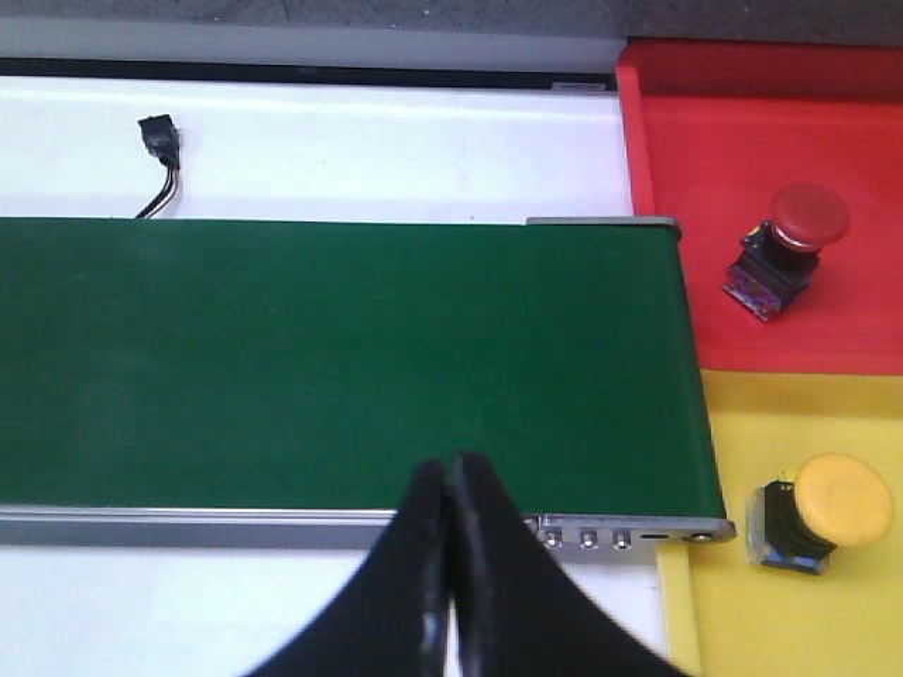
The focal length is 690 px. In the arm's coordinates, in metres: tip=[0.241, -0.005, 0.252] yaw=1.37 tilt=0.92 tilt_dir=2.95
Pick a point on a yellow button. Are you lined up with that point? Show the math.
Yellow button: pixel (844, 501)
Where the gripper would land if lowered straight down: (476, 674)
Error right in the image ≈ 0.147 m
Error up in the image ≈ 0.052 m
Image right, in the arm's axes = (cos(yaw), sin(yaw)) = (cos(1.37), sin(1.37)) = (0.199, 0.980)
Image up, in the arm's axes = (-sin(yaw), cos(yaw)) = (-0.980, 0.199)
Move = error right × image right + error up × image up = 0.147 × (0.199, 0.980) + 0.052 × (-0.980, 0.199) = (-0.022, 0.154) m
Target = tip + move = (0.241, -0.005) + (-0.022, 0.154) = (0.219, 0.149) m
Distance to move = √((-0.022)² + 0.154²) = 0.156 m
Lined up (within 0.02 m)? 0.156 ≥ 0.02, so no
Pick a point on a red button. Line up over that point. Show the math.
Red button: pixel (810, 217)
Where the gripper would land if lowered straight down: (476, 674)
Error right in the image ≈ 0.172 m
Error up in the image ≈ 0.193 m
Image right, in the arm's axes = (cos(yaw), sin(yaw)) = (cos(1.37), sin(1.37)) = (0.199, 0.980)
Image up, in the arm's axes = (-sin(yaw), cos(yaw)) = (-0.980, 0.199)
Move = error right × image right + error up × image up = 0.172 × (0.199, 0.980) + 0.193 × (-0.980, 0.199) = (-0.155, 0.207) m
Target = tip + move = (0.241, -0.005) + (-0.155, 0.207) = (0.086, 0.202) m
Distance to move = √((-0.155)² + 0.207²) = 0.259 m
Lined up before the move (within 0.02 m)? 0.259 ≥ 0.02, so no
